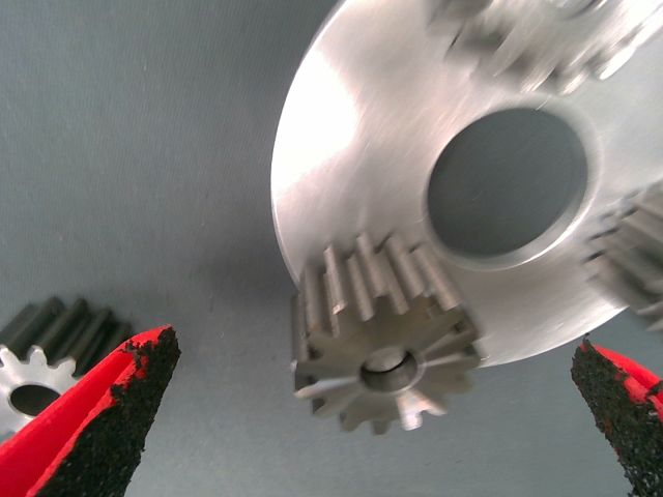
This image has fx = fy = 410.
Query: Between saying the smaller gear @ (627, 261) is on the photo's right and saying it is on the photo's left, which is the mistake, the second or the first?
Result: the second
Query: A tight bounding box around the smaller gear @ (627, 261) must grow to also include the silver long-toothed larger gear @ (385, 335). Which side edge has to be pushed outward, the right or left one?
Result: left
